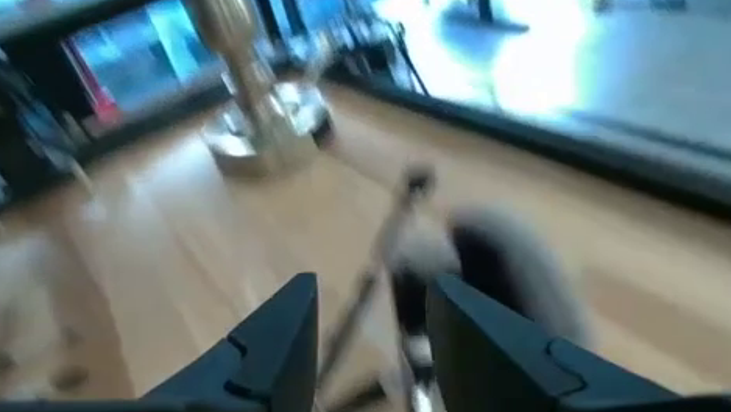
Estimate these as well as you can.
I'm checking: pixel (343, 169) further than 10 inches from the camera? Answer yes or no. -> yes
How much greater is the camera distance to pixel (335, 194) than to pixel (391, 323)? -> about 5.0 inches
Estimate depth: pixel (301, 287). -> about 3.7 inches
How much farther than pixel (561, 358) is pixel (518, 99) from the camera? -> about 90.0 inches
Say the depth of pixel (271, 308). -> about 3.3 inches
